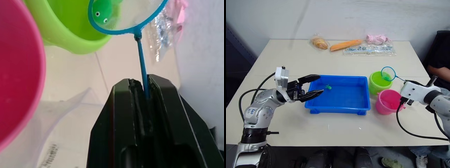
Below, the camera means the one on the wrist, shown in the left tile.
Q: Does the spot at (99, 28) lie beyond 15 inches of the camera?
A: No.
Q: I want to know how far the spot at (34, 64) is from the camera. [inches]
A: Estimated at 5.6 inches.
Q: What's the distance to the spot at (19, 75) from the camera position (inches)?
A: Depth: 5.9 inches.
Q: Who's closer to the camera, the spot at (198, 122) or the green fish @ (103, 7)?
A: That's the spot at (198, 122).
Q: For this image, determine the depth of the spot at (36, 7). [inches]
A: 5.7 inches or so.
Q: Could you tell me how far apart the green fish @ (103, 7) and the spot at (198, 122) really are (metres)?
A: They're about 0.140 metres apart.
